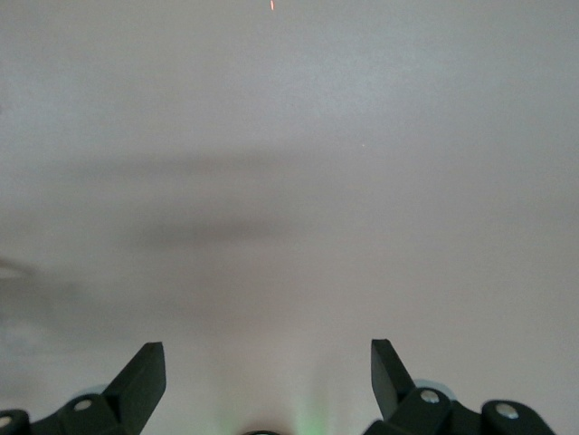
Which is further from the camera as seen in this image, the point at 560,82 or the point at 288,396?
the point at 288,396

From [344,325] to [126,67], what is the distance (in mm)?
536

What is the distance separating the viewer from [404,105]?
1.675 ft

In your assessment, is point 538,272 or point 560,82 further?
point 538,272

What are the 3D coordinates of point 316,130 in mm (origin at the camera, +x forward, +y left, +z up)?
(522, -36, 131)

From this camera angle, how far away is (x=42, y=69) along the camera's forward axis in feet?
1.637

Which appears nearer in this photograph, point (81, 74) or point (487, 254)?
point (81, 74)

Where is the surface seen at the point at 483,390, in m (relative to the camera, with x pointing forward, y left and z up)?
(0.655, -0.362, -0.323)

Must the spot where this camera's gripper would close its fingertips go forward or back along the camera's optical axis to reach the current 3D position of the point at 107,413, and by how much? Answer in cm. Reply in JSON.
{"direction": "back", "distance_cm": 6.4}

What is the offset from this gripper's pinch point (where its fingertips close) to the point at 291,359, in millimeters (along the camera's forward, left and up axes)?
(473, -11, -196)

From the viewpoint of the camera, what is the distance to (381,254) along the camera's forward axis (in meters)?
0.578

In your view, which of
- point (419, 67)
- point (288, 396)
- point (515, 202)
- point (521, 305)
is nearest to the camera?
point (419, 67)

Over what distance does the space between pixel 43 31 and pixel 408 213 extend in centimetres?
59.4

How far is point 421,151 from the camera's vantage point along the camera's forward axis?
0.530 meters

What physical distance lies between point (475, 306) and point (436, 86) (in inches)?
14.78

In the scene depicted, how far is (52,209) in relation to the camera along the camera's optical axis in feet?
1.833

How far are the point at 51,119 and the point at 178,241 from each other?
26.1cm

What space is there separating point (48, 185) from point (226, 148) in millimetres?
291

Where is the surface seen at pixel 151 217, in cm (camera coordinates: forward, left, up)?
(56.2, 22.6, 0.3)

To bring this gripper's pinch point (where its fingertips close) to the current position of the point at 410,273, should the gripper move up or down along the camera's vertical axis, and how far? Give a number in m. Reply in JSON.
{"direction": "down", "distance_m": 0.031}

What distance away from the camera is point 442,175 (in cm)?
54.0

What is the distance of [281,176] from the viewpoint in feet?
1.777

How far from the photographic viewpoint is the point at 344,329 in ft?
2.031

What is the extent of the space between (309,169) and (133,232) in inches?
11.95

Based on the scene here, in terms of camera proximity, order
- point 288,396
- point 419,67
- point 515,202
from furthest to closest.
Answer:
1. point 288,396
2. point 515,202
3. point 419,67

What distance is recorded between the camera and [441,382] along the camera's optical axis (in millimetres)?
651

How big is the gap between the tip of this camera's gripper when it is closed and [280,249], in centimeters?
41.3
